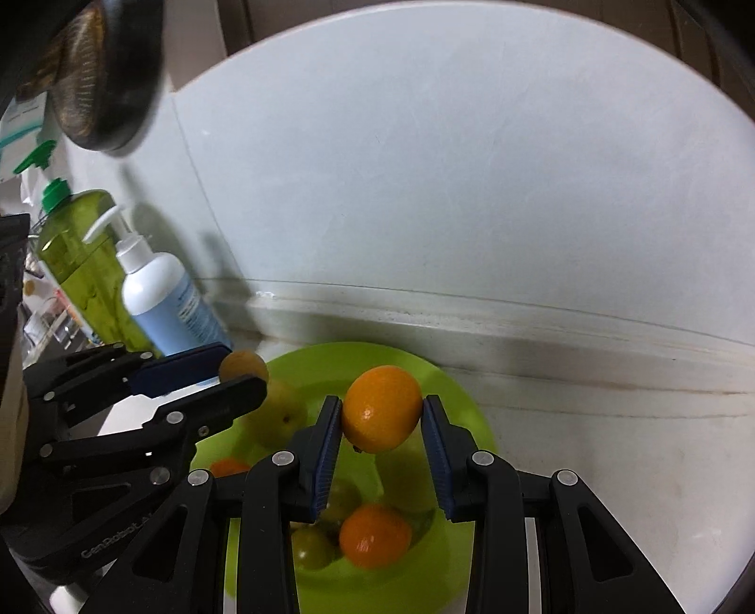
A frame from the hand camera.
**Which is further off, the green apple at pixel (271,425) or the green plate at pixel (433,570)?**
the green apple

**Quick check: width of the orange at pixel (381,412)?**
3.1 centimetres

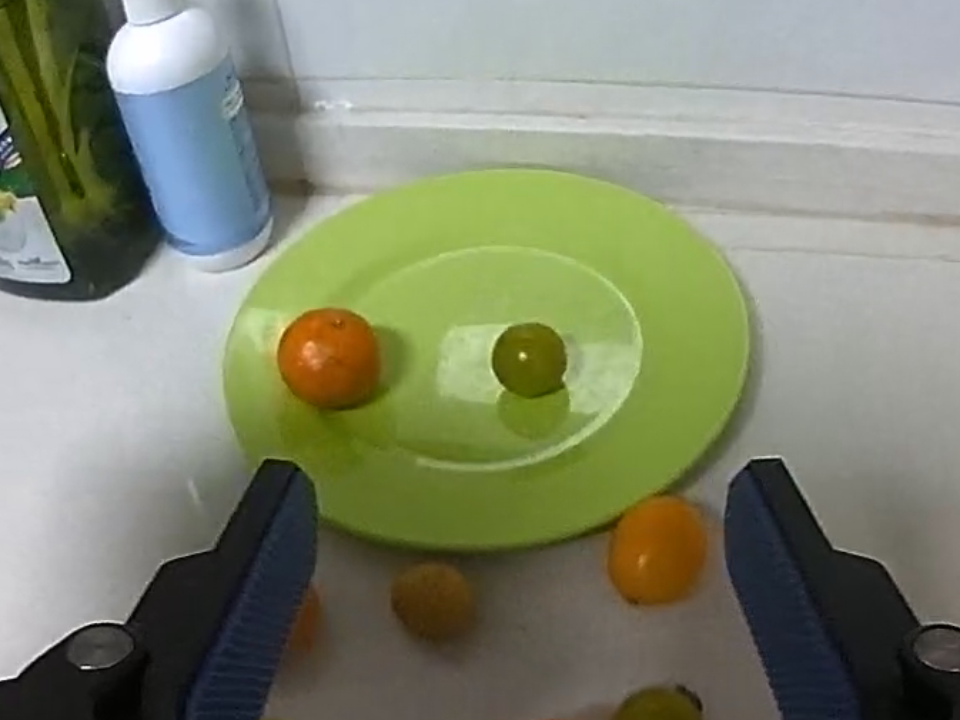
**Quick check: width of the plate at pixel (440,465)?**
21.7 centimetres

